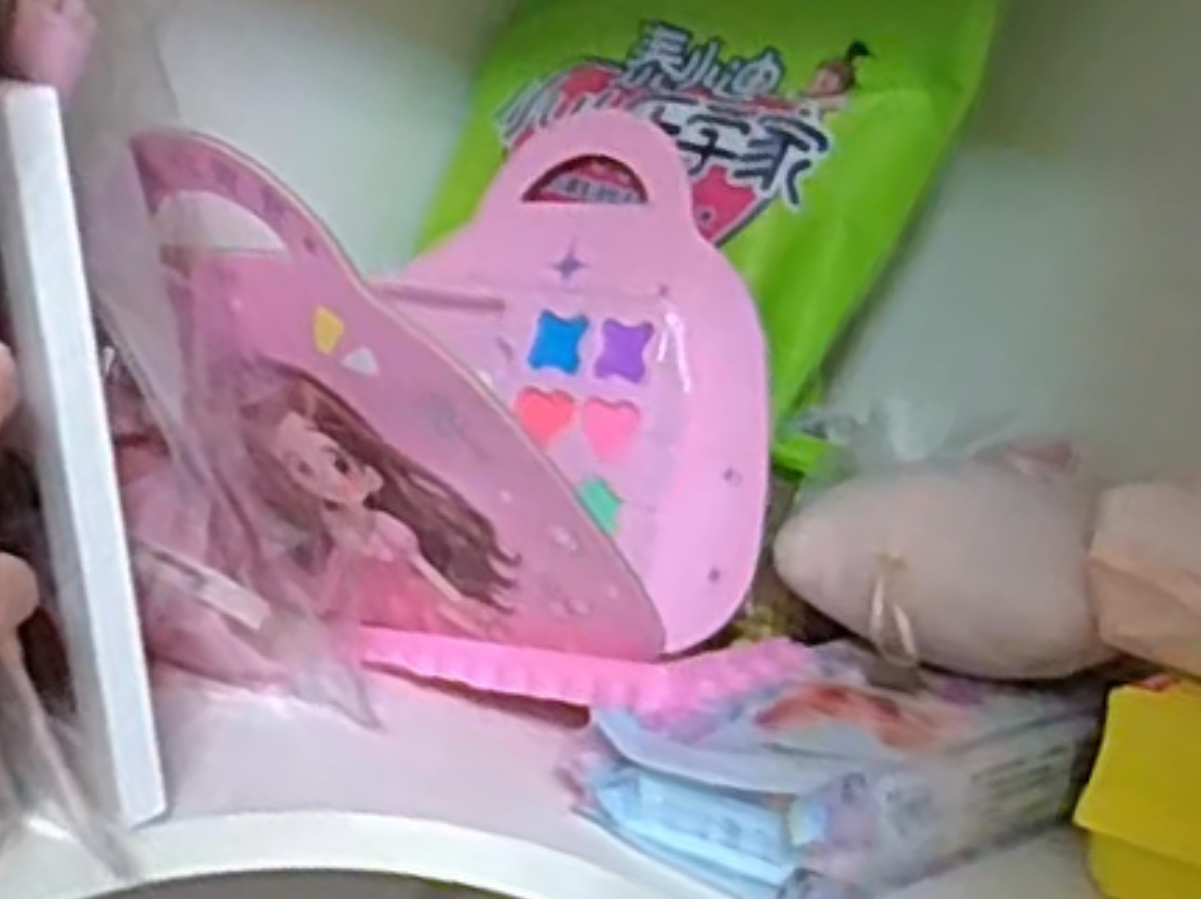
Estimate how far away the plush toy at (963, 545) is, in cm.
54.3
